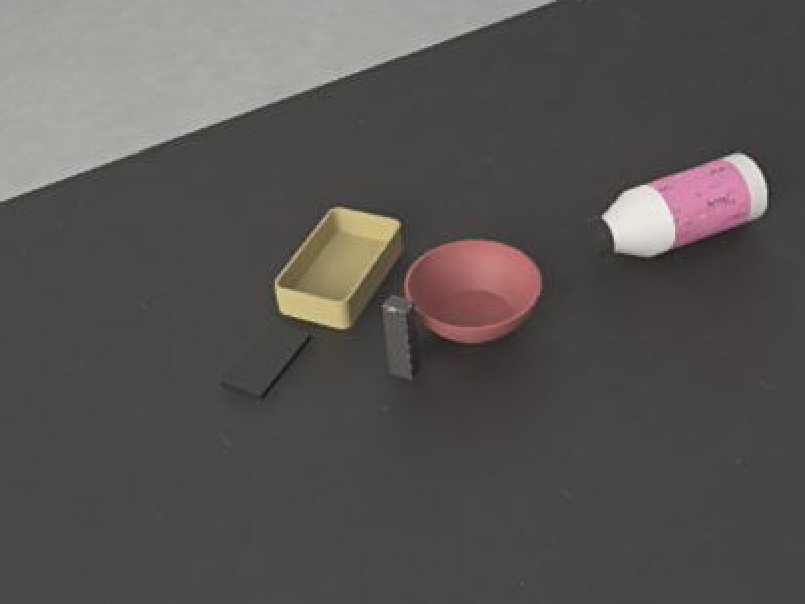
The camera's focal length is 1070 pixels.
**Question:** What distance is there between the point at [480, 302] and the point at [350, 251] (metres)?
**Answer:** 0.125

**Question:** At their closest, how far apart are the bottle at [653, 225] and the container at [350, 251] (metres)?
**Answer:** 0.140

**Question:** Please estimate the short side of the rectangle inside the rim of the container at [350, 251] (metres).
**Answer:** 0.059

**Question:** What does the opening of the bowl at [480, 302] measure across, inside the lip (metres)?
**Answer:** 0.094

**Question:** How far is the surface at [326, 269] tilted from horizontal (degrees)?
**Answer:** 1

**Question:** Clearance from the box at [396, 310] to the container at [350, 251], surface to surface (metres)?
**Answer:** 0.054

